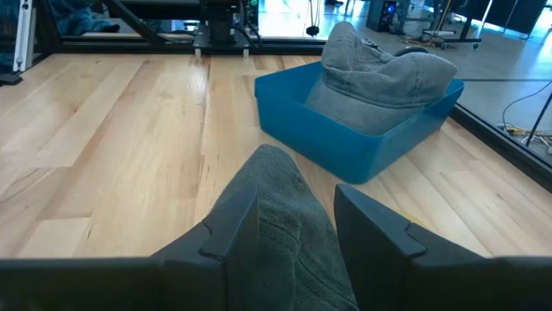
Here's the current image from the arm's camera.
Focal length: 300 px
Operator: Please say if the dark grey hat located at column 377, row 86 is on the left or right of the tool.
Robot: I'm going with right.
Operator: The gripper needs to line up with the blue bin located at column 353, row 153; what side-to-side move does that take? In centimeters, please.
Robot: 7.3 cm to the right, approximately.
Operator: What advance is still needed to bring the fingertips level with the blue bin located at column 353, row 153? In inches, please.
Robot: I'd say 7.4 in.
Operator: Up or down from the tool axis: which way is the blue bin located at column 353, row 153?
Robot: It's down.
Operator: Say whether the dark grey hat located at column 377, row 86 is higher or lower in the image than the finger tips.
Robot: In the image, the dark grey hat located at column 377, row 86 appears higher than the finger tips.
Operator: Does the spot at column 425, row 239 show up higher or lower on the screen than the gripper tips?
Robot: The spot at column 425, row 239 is lower in the picture.
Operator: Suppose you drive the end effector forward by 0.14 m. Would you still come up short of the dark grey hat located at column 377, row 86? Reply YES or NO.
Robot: YES
